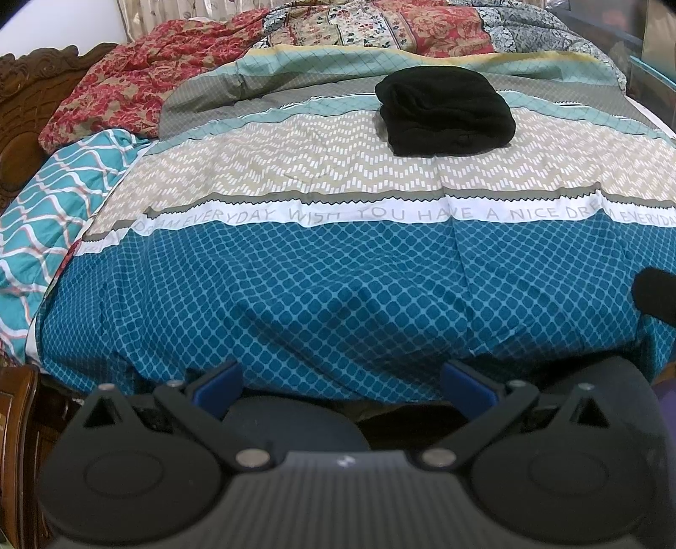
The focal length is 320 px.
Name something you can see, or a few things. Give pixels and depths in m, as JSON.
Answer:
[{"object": "bed", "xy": [338, 270], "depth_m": 0.281}]

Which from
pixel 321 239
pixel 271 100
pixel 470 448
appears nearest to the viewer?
pixel 470 448

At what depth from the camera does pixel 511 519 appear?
0.035m

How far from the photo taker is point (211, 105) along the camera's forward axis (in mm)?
699

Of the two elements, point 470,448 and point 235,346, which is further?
point 235,346

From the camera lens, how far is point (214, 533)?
0.115ft

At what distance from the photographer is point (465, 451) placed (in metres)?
0.058

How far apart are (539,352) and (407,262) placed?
0.474 ft

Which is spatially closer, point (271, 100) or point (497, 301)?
point (497, 301)

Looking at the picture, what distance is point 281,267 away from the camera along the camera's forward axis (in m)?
0.288

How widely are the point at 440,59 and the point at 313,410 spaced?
0.755 metres

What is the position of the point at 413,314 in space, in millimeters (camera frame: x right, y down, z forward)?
(57, 30, 234)

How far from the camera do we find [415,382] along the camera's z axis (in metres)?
0.245

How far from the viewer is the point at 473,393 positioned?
0.106 m

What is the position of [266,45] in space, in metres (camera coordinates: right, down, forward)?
(-0.205, -0.652, 0.706)

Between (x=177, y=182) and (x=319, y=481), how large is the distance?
54.3 cm

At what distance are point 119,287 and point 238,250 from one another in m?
0.165

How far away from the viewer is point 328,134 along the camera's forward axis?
1.587ft
